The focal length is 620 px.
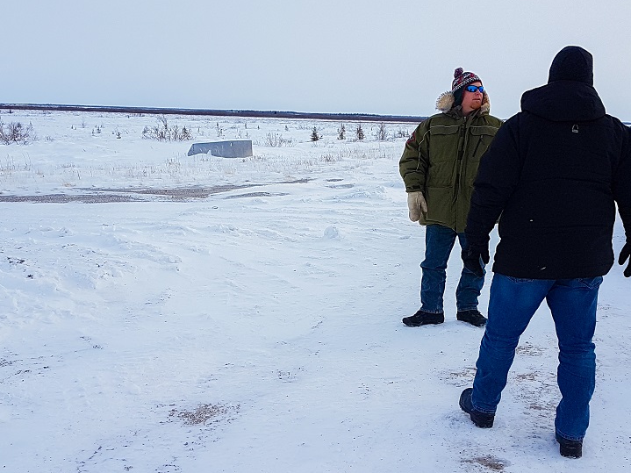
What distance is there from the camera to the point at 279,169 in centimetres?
1815

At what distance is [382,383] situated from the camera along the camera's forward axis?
3.90m

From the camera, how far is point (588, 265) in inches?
112

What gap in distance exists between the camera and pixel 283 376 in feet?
13.4

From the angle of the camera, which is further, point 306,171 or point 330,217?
point 306,171

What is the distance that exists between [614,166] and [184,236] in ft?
18.8

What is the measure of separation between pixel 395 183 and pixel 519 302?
1064cm

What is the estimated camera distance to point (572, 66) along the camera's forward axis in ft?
9.18

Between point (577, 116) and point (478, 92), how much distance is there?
1865 millimetres

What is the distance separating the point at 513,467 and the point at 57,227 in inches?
259

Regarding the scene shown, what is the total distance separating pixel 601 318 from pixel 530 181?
2.90m

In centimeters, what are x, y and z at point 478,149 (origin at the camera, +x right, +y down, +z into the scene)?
(121, -64, 450)

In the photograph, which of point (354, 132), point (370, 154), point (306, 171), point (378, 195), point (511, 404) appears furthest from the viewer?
point (354, 132)

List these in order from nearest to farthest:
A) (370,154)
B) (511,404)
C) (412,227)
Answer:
(511,404), (412,227), (370,154)

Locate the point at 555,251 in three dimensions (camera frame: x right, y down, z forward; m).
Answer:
(1.12, 0.07, 2.83)

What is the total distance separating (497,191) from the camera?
2.88 meters

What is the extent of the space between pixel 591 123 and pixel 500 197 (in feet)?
1.75

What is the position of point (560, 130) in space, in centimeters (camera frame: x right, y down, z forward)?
(112, -49, 277)

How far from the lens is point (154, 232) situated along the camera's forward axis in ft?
25.8

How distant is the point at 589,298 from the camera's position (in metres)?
2.91

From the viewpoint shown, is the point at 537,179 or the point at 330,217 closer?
the point at 537,179

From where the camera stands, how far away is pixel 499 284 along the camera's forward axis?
3024 millimetres

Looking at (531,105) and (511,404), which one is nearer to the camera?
(531,105)
